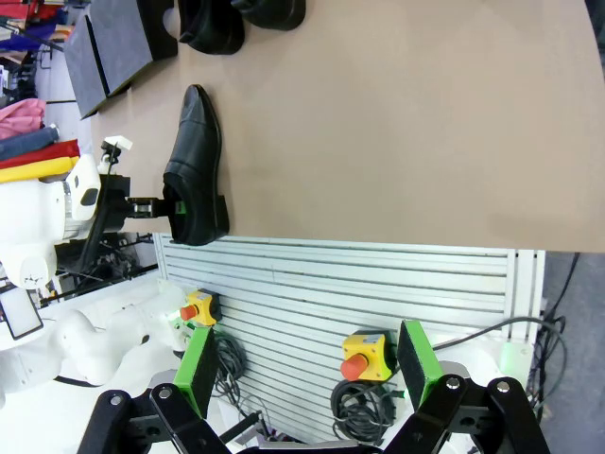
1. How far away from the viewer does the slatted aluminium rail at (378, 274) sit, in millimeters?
Roughly 590 millimeters.
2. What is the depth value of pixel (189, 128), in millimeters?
Roughly 527 millimeters.
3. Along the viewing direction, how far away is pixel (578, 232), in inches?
Roughly 10.8 inches.
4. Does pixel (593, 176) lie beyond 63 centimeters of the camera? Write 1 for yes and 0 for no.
0
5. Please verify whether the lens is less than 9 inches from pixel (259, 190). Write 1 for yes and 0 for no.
0
